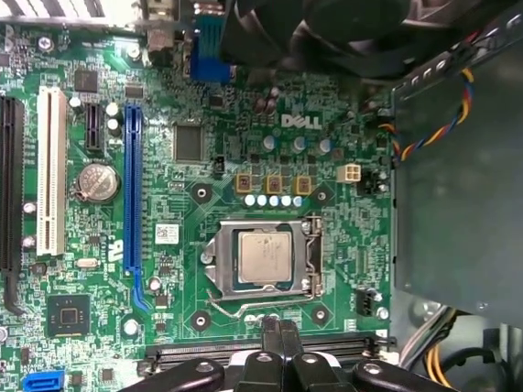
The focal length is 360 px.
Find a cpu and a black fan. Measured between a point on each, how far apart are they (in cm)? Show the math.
Cpu: pixel (267, 257), depth ≈ 21.8 cm
Black fan: pixel (354, 20), depth ≈ 13.2 cm
Difference across the image ≈ 10.1 cm
Depth difference = 21.8 - 13.2 = 8.6 cm
Total distance = √(difference across the image² + depth difference²) = √(10.1² + 8.6²) = 13.3 cm
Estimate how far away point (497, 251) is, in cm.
17.1
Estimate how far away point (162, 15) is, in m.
0.183
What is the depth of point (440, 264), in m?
0.211
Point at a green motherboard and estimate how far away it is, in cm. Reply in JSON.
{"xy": [180, 267], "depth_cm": 21.3}
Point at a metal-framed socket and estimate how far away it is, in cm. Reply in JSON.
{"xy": [311, 257], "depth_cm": 22.9}
